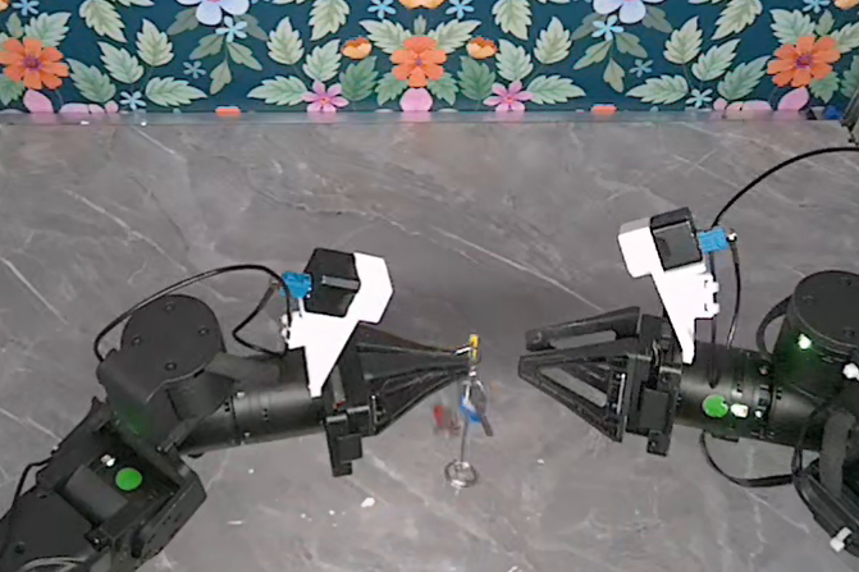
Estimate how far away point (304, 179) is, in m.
1.170
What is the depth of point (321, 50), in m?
1.186
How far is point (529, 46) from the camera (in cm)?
118.6
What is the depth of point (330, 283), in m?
0.542
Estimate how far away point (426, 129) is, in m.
1.225
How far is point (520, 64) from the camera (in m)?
1.207
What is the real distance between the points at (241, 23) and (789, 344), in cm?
79.3
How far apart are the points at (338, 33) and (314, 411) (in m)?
0.665
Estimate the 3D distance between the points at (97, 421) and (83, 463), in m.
0.035
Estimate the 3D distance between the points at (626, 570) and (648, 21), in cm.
64.2
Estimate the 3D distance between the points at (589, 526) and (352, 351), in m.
0.426
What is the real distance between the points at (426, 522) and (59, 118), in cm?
73.8
